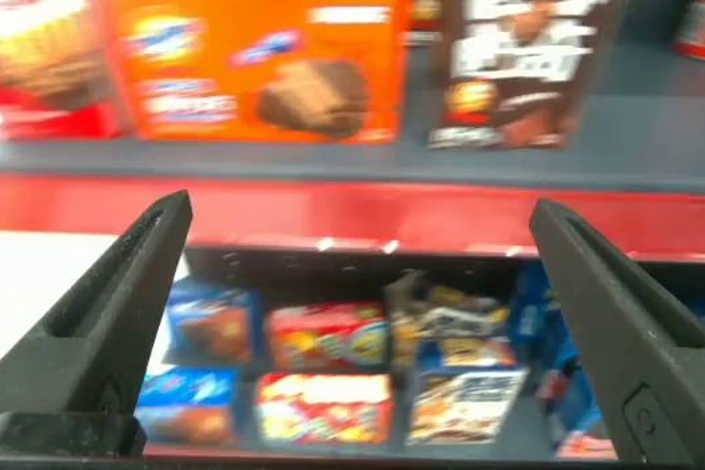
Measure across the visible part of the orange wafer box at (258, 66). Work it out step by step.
Real size ≈ 18.0 cm
Edge pixels: (116, 66), (402, 66)
Size in the image = 402 - 116 = 286 px
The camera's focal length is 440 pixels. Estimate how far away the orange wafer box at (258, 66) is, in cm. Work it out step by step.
Distance from the camera = focal length · real size / size in the image = 440 · 18.0 / 286 = 27.7 cm
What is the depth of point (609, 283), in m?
0.09
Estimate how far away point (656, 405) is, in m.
0.08
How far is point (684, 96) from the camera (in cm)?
37.2
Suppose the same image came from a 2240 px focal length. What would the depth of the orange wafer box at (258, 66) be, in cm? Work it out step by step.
Distance from the camera = focal length · real size / size in the image = 2240 · 18.0 / 286 = 141.0 cm
